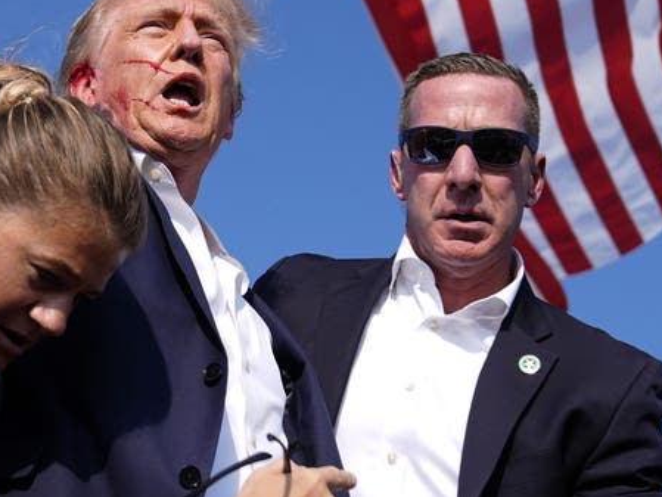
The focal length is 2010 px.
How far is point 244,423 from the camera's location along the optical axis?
3881mm

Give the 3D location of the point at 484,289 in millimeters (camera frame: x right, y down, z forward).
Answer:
(399, 108, 5299)

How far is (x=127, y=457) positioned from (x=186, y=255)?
1.73 ft

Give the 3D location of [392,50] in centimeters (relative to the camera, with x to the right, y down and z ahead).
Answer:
(29, -94, 961)

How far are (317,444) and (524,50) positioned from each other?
5.89 meters

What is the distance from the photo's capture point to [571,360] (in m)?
4.92

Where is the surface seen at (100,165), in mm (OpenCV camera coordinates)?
(-384, -138, 3345)

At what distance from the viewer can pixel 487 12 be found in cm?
968

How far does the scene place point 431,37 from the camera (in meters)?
9.61

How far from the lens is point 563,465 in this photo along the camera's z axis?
4722 mm

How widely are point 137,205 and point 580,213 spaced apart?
6933mm

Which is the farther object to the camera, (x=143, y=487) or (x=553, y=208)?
(x=553, y=208)

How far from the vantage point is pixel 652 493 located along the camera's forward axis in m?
4.67

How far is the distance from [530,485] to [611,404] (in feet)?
0.97

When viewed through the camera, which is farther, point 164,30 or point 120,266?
point 164,30

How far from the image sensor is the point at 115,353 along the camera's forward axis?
3700mm

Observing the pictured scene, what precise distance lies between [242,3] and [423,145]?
0.90 meters

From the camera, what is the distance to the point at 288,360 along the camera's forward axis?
421 cm

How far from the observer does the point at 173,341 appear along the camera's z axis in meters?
3.79

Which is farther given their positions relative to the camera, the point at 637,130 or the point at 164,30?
the point at 637,130

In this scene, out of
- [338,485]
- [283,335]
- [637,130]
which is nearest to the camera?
[338,485]

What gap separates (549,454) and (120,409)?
1.41 m

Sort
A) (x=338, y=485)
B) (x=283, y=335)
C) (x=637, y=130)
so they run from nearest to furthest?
(x=338, y=485)
(x=283, y=335)
(x=637, y=130)
